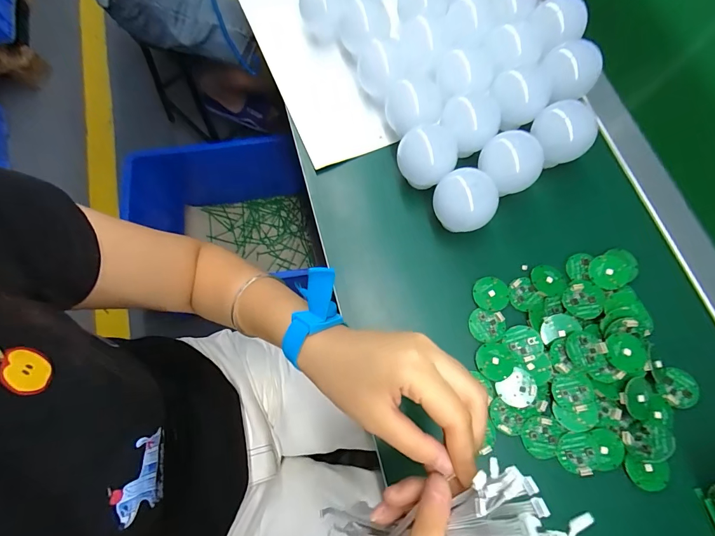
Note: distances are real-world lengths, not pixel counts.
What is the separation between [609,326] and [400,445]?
0.814ft

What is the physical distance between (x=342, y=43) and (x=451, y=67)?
145 millimetres

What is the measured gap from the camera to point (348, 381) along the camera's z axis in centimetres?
21.5

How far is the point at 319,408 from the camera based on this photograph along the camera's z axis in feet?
1.59

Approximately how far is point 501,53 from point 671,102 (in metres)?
0.66

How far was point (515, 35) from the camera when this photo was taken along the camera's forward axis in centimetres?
38.7

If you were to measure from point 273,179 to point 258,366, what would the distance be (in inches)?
28.70

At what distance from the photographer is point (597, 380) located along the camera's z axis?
31.9 centimetres

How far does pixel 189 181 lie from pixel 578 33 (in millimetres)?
980

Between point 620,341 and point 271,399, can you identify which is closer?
point 620,341

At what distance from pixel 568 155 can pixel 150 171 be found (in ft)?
3.31

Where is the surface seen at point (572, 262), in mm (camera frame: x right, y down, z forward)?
(222, -6, 365)

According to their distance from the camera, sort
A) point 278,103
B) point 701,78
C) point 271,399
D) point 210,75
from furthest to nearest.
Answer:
point 278,103 > point 210,75 > point 701,78 > point 271,399

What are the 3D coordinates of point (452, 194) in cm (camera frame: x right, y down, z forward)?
(9.0, -6.9, 33.3)

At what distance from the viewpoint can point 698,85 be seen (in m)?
0.72

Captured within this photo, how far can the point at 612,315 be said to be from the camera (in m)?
0.33

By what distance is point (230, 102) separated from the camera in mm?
1036

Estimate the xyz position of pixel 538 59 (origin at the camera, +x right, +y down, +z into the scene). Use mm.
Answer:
(195, -225, 380)

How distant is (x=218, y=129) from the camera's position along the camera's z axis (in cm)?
118.4

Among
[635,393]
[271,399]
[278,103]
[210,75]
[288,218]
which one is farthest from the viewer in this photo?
[288,218]

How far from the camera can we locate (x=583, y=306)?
1.117 ft

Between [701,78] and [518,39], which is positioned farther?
[701,78]
